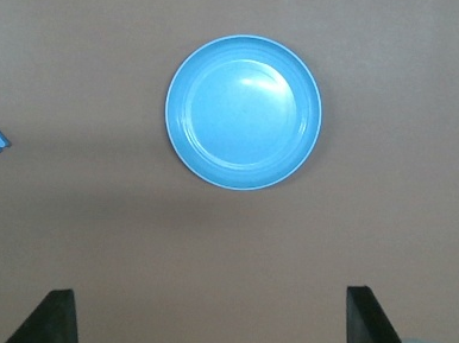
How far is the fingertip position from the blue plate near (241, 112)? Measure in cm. 44.6 cm
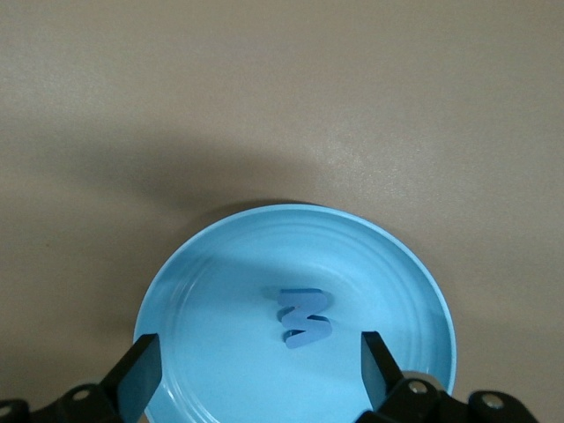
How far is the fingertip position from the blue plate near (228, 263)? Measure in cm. 6.6 cm
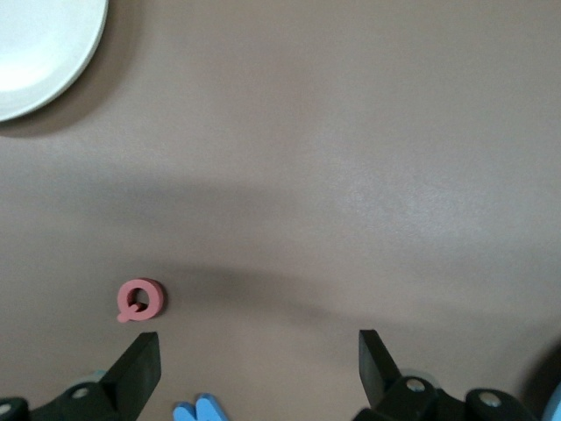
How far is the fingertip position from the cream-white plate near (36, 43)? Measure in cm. 27.3 cm
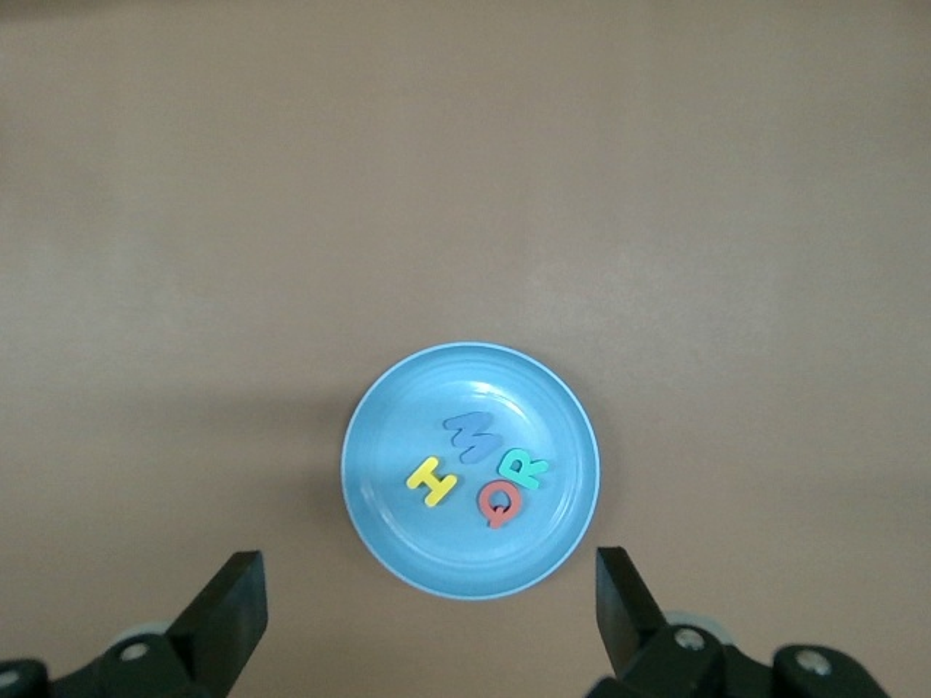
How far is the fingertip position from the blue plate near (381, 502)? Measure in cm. 29.8 cm
